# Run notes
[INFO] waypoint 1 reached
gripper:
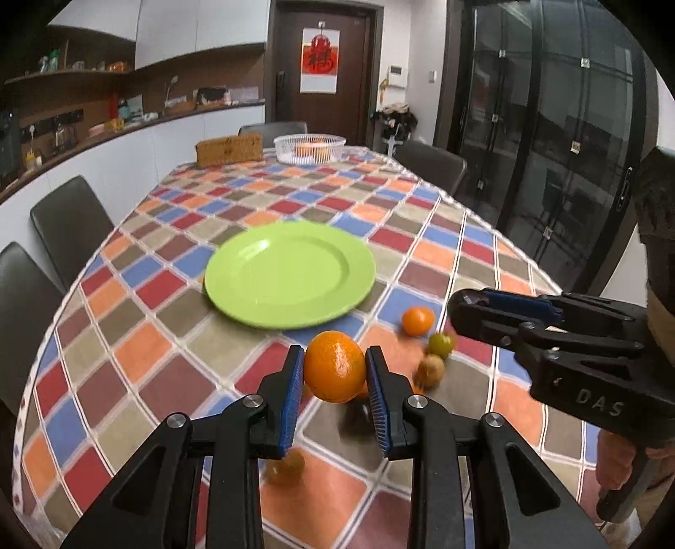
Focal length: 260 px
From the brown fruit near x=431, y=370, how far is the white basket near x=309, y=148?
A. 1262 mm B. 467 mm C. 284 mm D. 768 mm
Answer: D
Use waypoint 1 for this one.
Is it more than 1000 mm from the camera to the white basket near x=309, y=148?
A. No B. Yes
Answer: A
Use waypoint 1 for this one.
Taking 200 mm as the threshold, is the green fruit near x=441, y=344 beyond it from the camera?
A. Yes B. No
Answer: A
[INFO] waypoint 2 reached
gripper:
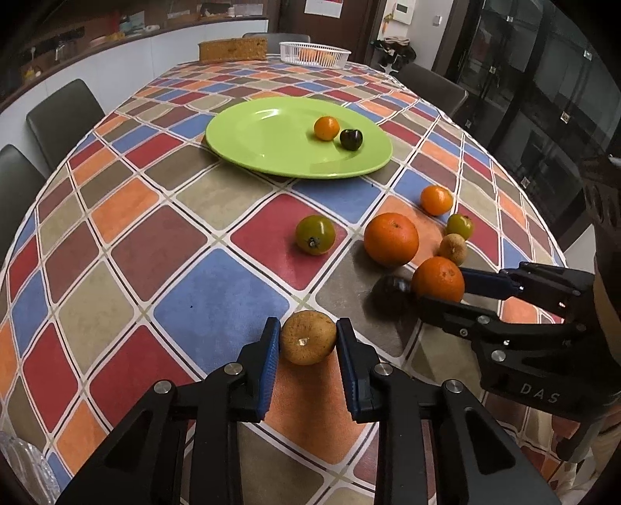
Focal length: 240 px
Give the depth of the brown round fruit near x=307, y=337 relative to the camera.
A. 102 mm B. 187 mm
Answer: A
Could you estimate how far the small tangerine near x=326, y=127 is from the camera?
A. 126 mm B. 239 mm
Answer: B
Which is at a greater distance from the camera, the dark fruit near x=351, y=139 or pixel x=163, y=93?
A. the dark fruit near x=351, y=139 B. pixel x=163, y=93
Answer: B
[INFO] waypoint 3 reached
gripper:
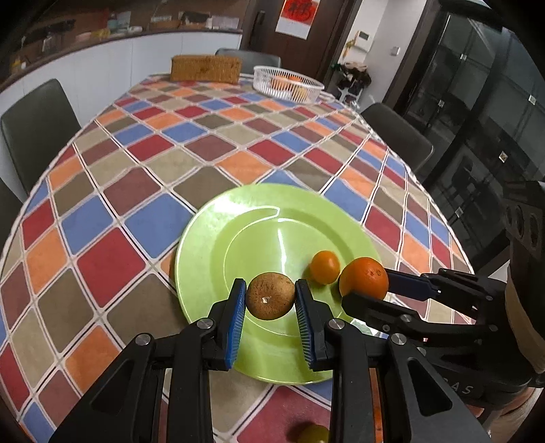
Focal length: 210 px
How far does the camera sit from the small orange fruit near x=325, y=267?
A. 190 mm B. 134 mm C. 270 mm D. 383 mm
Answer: A
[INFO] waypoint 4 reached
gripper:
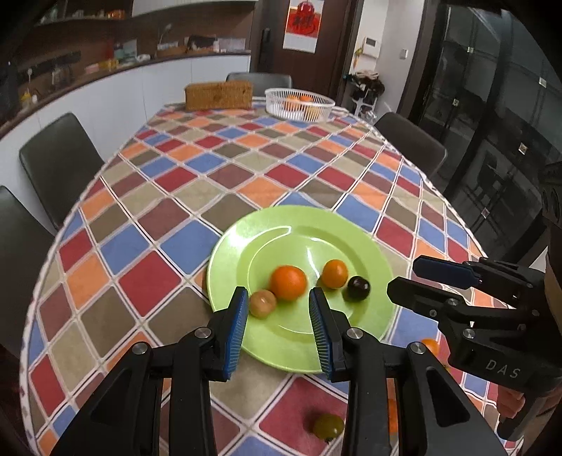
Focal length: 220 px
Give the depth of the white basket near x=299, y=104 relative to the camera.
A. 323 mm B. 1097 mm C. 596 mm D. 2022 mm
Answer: C
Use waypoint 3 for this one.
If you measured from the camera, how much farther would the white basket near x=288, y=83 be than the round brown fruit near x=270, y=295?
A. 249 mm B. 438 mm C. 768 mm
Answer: B
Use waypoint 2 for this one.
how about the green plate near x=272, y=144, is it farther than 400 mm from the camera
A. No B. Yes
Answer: A
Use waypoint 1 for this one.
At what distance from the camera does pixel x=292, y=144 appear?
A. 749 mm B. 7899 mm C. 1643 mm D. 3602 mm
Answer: A
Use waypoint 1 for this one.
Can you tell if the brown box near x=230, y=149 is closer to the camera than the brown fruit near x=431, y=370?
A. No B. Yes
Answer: A
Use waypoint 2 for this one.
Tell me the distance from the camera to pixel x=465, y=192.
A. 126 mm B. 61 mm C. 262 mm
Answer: C
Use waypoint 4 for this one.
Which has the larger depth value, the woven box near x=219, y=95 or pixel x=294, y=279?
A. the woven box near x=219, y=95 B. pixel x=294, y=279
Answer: A
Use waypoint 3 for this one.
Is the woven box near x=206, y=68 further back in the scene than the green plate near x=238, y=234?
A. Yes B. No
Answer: A
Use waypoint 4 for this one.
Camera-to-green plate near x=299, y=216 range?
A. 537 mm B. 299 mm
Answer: B
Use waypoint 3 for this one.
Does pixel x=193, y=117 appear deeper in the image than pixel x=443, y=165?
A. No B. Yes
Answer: A
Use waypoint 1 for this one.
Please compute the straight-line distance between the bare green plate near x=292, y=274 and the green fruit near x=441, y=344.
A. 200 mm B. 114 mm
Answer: A
